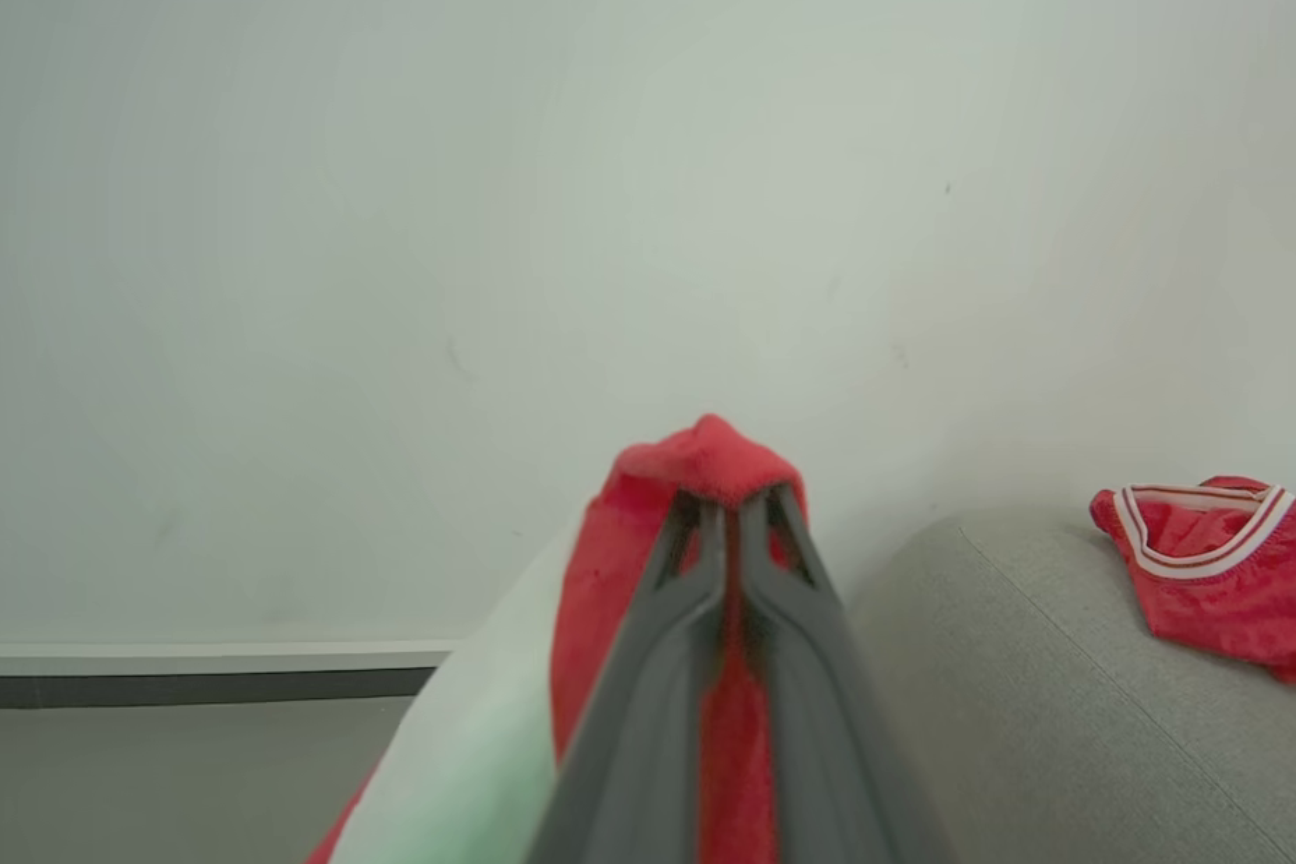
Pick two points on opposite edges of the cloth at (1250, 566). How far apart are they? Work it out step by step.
Physical size ≈ 12.9 cm
Edge pixels: (1232, 656), (1268, 485)
Apparent size = √((1268 − 1232)² + (656 − 485)²) = 175 px
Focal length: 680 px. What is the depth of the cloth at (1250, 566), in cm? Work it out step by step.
Depth = focal length × physical size ÷ apparent size = 680 × 12.9 ÷ 175 = 50.1 cm
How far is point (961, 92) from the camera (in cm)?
59.1
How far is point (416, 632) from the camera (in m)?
0.669
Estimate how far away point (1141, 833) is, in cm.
42.1
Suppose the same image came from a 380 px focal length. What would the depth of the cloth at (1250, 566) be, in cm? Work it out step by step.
Depth = focal length × physical size ÷ apparent size = 380 × 12.9 ÷ 175 = 28.0 cm
